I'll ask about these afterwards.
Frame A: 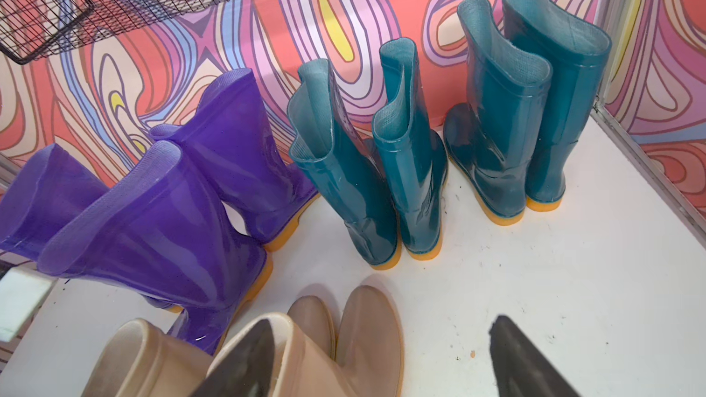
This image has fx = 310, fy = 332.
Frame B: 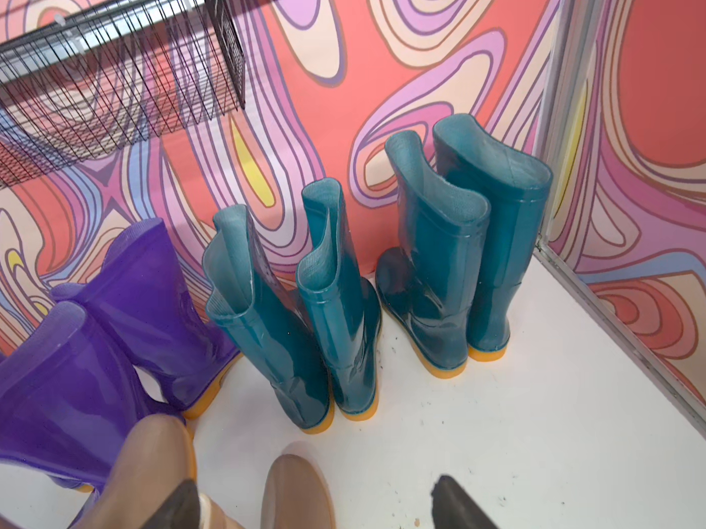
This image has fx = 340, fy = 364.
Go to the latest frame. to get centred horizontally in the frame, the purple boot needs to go right.
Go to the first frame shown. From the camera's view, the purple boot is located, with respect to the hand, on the left.
